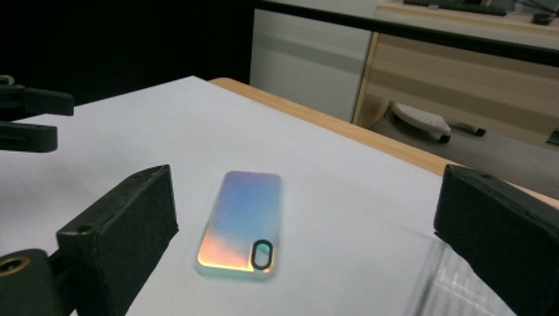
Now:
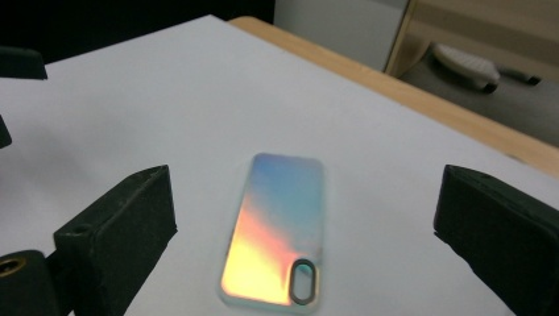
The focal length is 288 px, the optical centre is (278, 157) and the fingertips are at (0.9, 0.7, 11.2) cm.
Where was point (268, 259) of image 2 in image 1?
[234, 240]
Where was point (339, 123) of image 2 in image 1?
[297, 150]
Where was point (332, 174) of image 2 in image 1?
[291, 186]
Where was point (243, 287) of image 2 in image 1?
[215, 260]
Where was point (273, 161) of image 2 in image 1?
[241, 176]
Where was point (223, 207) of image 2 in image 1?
[200, 208]
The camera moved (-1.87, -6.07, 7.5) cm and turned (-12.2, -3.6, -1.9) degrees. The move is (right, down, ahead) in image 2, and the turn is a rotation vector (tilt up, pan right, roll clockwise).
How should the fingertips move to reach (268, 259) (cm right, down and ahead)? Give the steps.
In image 1: (234, 240)
Lens distortion: small
Corrected for the turn = (234, 240) rotated by (12.2, 3.6, 1.9) degrees = (252, 175)
Disparity in y = 175 − 259 = -84 px
Pixels from centre = 175 − 157 = 18 px
Depth = (focal length × move down − pixels from centre × move ahead) ÷ disparity = (288 × (-6.07) − 18 × 7.5) ÷ (-84) = (-1748.16 − 135) ÷ (-84) = -1883.16 ÷ (-84) = 22.4 cm
Right of the camera = (x − centre x) × depth ÷ focal length = (268 − 278) × 22.4 ÷ 288 = -0.8 cm
Down from the camera = (y − centre y) × depth ÷ focal length = (259 − 157) × 22.4 ÷ 288 = 7.9 cm
From the fingertips = (right, down, depth) − fingertips = (-0.8, 7.9, 22.4) − (0.9, 0.7, 11.2) = (-1.7, 7.2, 11.2) cm
Is that point where the fingertips would close? no
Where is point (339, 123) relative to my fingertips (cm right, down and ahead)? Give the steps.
In image 1: (297, 150)
Lens distortion: small
Corrected for the turn = (297, 150) rotated by (12.2, 3.6, 1.9) degrees = (317, 88)
Disparity in y = 88 − 123 = -35 px
Pixels from centre = 88 − 157 = -69 px
Depth = (focal length × move down − pixels from centre × move ahead) ÷ disparity = (288 × (-6.07) − (-69) × 7.5) ÷ (-35) = (-1748.16 − (-517.5)) ÷ (-35) = -1230.66 ÷ (-35) = 35.2 cm
Right of the camera = (x − centre x) × depth ÷ focal length = (339 − 278) × 35.2 ÷ 288 = 7.5 cm
Down from the camera = (y − centre y) × depth ÷ focal length = (123 − 157) × 35.2 ÷ 288 = -4.2 cm
From the fingertips = (right, down, depth) − fingertips = (7.5, -4.2, 35.2) − (0.9, 0.7, 11.2) = (6.6, -4.9, 24.0) cm
Is that point where the fingertips would close? no
